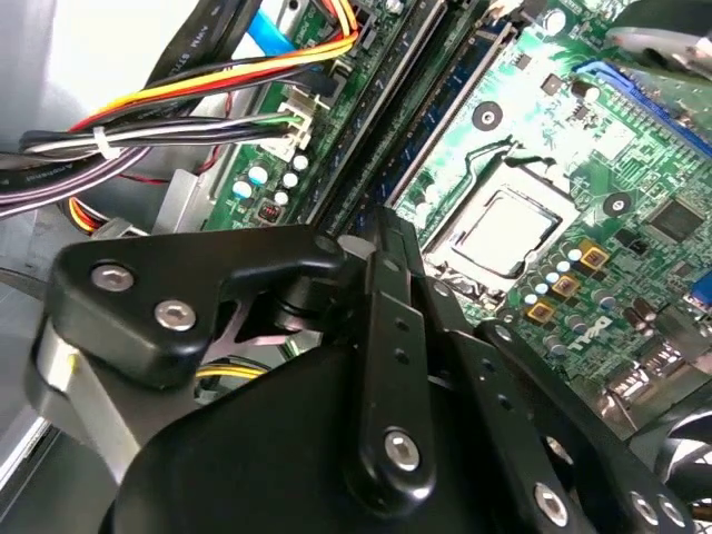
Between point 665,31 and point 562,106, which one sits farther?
point 562,106

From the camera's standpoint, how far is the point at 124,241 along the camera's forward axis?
8.0 centimetres

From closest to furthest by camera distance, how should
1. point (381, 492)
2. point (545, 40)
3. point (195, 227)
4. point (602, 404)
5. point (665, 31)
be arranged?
point (381, 492), point (665, 31), point (545, 40), point (195, 227), point (602, 404)

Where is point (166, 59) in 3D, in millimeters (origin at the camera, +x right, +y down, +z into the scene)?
(-51, -55, 118)

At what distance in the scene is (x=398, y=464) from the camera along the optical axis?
0.061 m

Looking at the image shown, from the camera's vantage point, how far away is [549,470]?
0.072 m

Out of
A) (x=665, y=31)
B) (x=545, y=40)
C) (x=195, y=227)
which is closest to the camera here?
(x=665, y=31)

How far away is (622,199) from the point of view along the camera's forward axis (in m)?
0.194

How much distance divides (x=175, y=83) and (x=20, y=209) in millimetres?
60

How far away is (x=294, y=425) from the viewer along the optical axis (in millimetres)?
67

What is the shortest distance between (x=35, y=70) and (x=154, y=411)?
188 millimetres

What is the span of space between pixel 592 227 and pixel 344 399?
17.3 cm

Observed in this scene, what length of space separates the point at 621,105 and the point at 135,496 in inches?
7.93

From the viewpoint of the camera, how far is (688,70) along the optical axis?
119 millimetres

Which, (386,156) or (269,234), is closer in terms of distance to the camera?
(269,234)

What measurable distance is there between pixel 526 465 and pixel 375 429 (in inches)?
1.04

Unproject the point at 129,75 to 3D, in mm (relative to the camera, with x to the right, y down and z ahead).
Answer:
(-94, -79, 182)

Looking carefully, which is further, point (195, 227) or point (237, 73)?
point (195, 227)

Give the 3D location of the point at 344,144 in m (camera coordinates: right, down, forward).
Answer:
(-0.004, -0.046, 0.168)

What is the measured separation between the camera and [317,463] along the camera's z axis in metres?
0.063

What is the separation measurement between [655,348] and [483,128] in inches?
6.38

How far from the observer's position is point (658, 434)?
0.197 meters

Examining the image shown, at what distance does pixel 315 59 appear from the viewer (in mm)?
129
